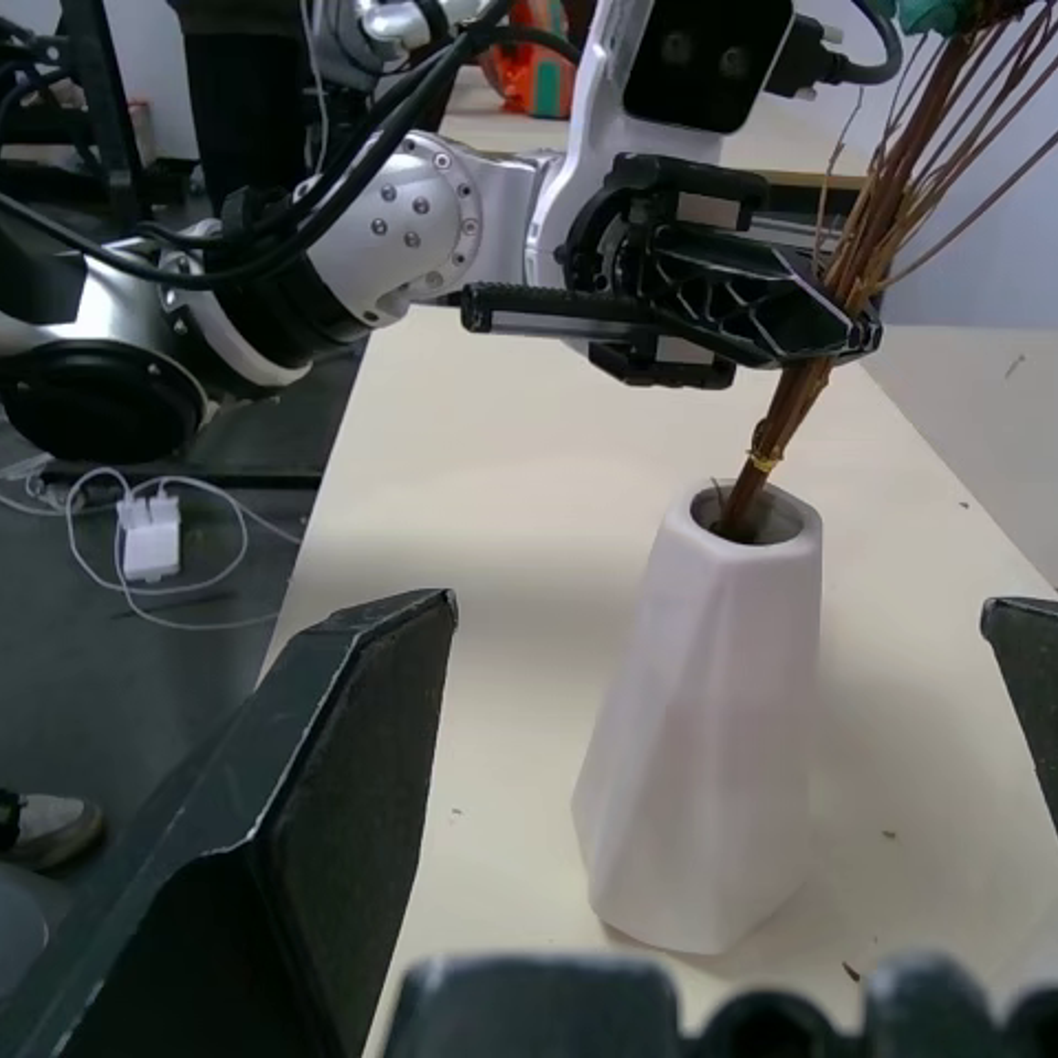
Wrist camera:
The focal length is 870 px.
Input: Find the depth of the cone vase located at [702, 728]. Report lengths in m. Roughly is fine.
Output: Roughly 0.24 m.
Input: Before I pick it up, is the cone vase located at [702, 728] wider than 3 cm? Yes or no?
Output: yes
